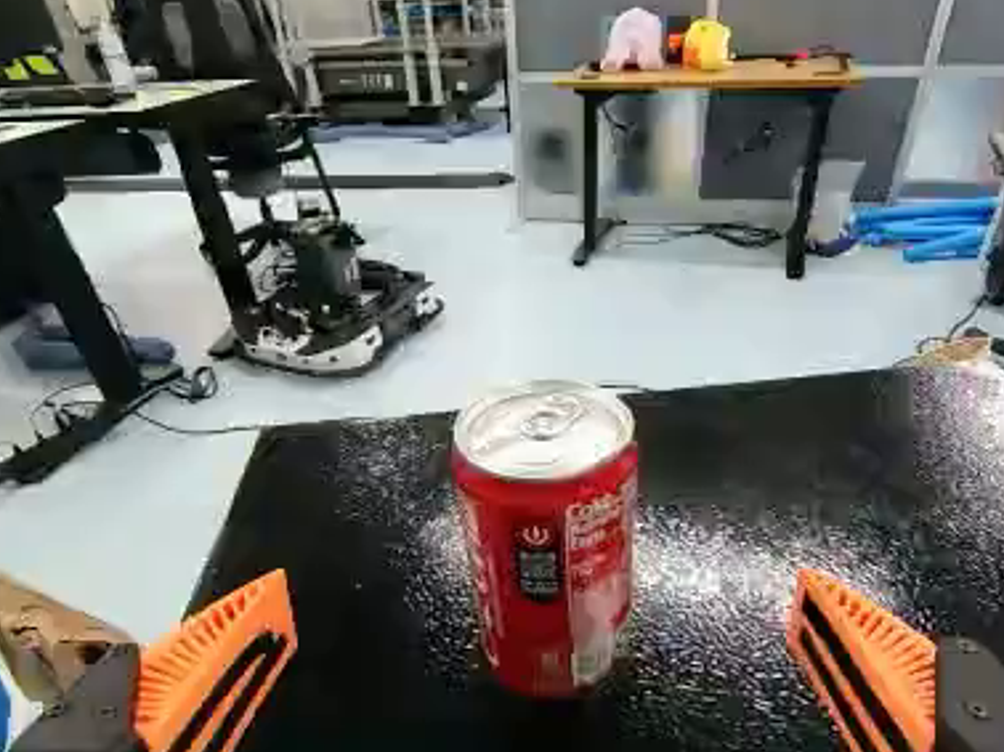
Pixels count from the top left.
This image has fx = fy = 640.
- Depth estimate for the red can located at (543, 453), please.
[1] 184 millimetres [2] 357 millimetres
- [1] 184 millimetres
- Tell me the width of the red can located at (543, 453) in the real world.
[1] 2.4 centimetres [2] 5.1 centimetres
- [2] 5.1 centimetres
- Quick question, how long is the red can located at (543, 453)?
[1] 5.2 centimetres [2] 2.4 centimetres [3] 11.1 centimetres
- [3] 11.1 centimetres
